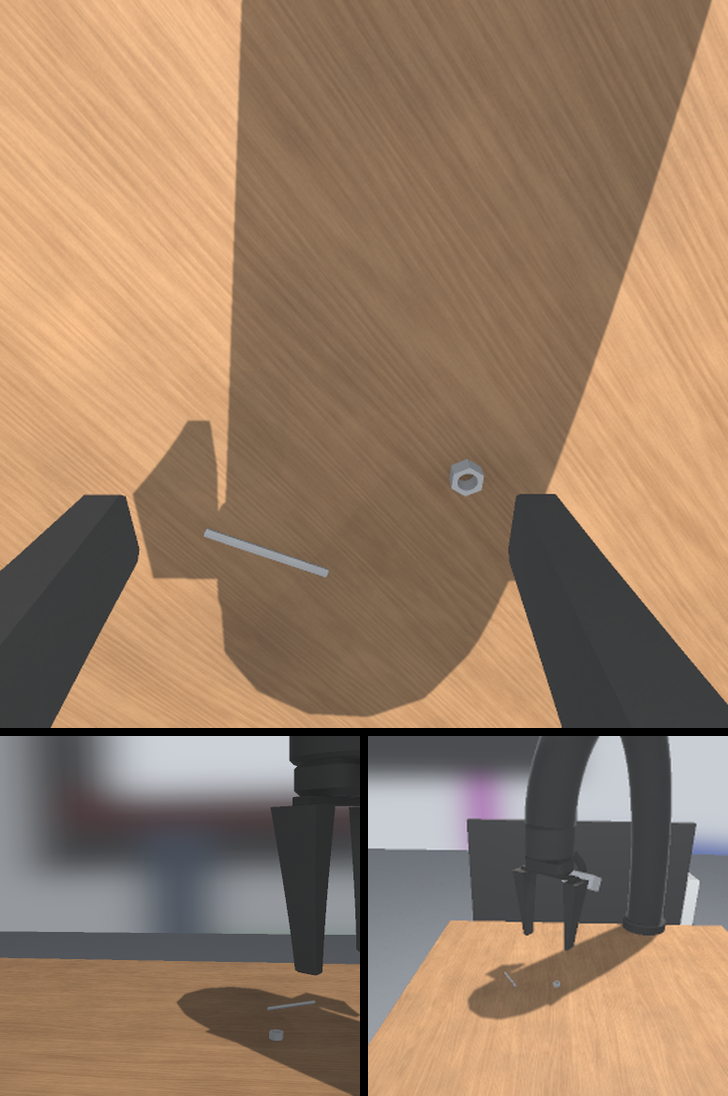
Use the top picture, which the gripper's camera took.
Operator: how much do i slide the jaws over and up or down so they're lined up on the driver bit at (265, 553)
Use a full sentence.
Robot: The end effector points straight at the driver bit at (265, 553) after shifting 2.7 centimetres left and 6.1 centimetres down.
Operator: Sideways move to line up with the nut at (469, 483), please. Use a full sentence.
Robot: Seen from the wrist camera, the nut at (469, 483) is offset from the fingertips by 4.2 centimetres right.
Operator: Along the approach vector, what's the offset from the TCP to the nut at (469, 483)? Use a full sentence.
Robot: Projected onto the approach axis, the distance from the fingertips to the nut at (469, 483) comes to 5.2 centimetres.
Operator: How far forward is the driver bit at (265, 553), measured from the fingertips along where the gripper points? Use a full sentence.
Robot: The driver bit at (265, 553) lies ahead of the gripper tips, along the gripper axis, by 5.2 centimetres.
